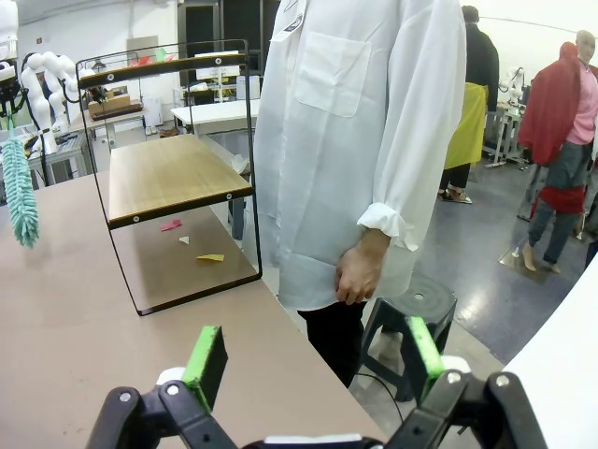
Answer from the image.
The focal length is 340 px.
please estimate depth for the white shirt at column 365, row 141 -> ~0.56 metres
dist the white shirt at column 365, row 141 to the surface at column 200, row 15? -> ~6.83 metres
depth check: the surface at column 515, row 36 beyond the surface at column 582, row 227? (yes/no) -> Yes
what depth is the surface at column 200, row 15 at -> ~5.52 metres
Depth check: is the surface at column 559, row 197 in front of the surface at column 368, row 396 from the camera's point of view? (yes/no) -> No
